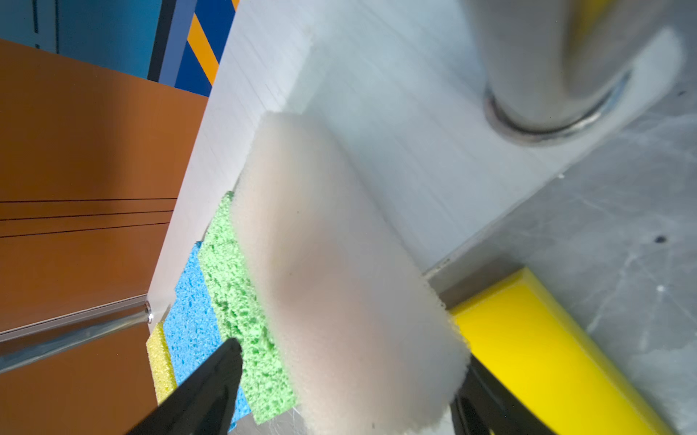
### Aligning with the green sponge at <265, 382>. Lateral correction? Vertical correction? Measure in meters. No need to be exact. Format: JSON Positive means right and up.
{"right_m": -0.04, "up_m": -0.06}

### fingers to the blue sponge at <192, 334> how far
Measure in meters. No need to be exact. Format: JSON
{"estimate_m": 0.18}

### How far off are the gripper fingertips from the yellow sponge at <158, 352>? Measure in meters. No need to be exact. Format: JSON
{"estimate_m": 0.30}

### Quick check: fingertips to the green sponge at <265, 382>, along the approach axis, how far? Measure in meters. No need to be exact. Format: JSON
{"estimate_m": 0.02}

